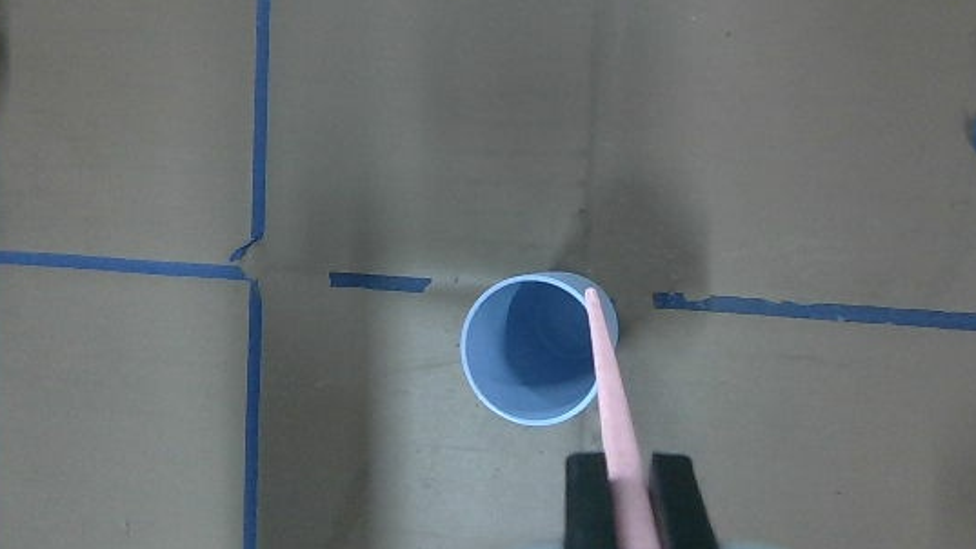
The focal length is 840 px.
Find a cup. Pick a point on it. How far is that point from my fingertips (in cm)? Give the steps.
Where the fingertips would meet: at (629, 514), depth ≈ 16.0 cm
Cup: at (527, 353), depth ≈ 51.4 cm
Ahead = object depth - fingertip depth = 51.4 - 16.0 = 35.4 cm
Right of the fingertips ≈ -3.8 cm
Down from the fingertips ≈ 3.5 cm
Total distance = √(ahead² + right² + down²) = √(35.4² + (-3.8)² + 3.5²) = 35.8 cm
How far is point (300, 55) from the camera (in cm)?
57.7
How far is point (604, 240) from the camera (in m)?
0.53
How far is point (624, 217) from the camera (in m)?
0.53
